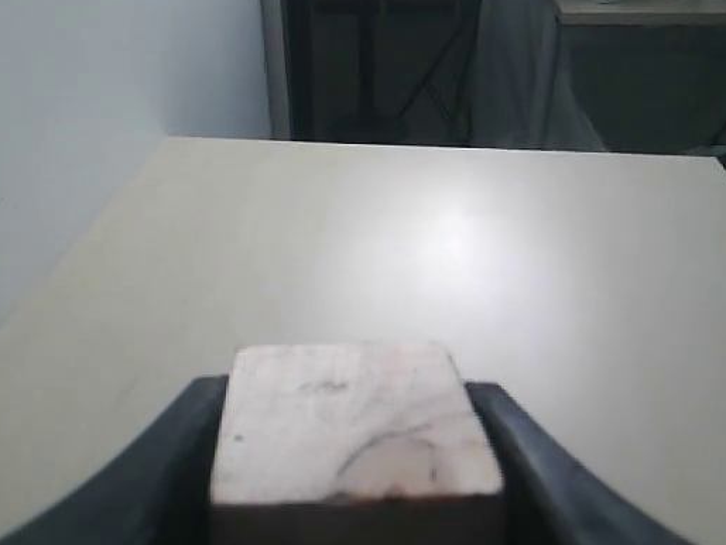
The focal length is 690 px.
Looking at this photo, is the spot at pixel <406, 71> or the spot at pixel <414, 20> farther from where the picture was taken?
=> The spot at pixel <414, 20>.
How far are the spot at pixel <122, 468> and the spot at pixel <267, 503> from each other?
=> Roughly 19 mm.
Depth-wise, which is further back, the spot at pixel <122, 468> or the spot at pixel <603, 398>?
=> The spot at pixel <603, 398>.
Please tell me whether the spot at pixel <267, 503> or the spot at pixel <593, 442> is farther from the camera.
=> The spot at pixel <593, 442>.
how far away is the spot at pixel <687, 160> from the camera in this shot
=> Roughly 856 mm.
